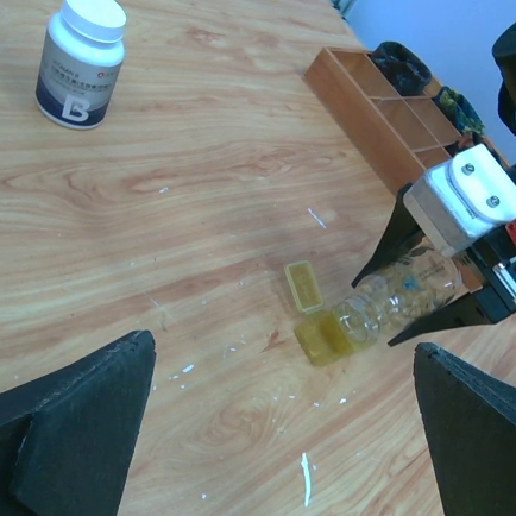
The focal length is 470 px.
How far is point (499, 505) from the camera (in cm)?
8.7
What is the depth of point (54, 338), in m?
0.27
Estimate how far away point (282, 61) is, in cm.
59.4
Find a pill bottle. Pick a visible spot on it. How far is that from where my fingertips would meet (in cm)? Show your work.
Where the fingertips would meet: at (281, 347), depth ≈ 14.9 cm
Pill bottle: at (82, 56), depth ≈ 30.7 cm
Forward = object depth - fingertip depth = 30.7 - 14.9 = 15.8 cm
Right of the fingertips ≈ -13.4 cm
Down from the fingertips ≈ -17.4 cm
Total distance = sqrt(forward^2 + right^2 + down^2) = sqrt(15.8^2 + (-13.4)^2 + (-17.4)^2) = 27.1 cm
